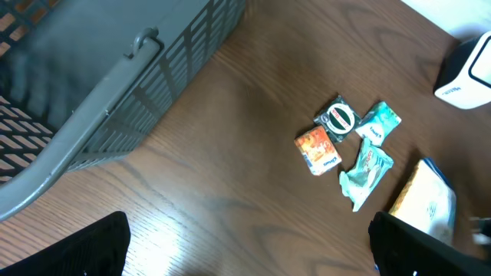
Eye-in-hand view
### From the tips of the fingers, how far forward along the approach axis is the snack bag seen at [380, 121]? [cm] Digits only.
34.9

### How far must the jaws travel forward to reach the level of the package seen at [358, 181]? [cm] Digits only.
29.4

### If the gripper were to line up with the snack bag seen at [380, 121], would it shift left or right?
right

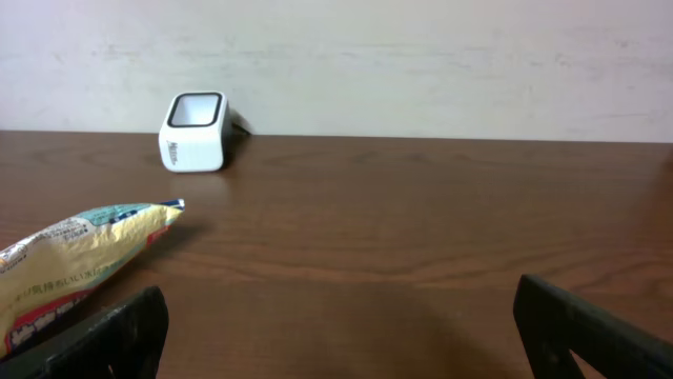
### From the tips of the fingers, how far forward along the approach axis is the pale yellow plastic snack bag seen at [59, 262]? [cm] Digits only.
13.1

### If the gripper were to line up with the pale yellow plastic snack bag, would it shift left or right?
left

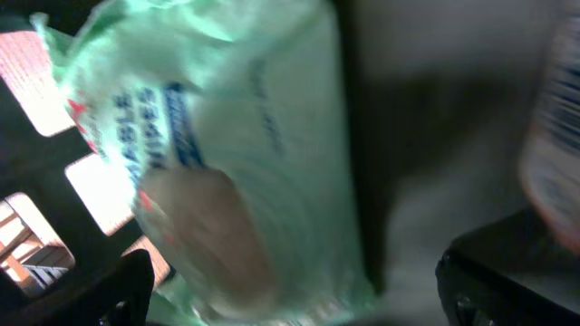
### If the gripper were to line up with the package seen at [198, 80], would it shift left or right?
left

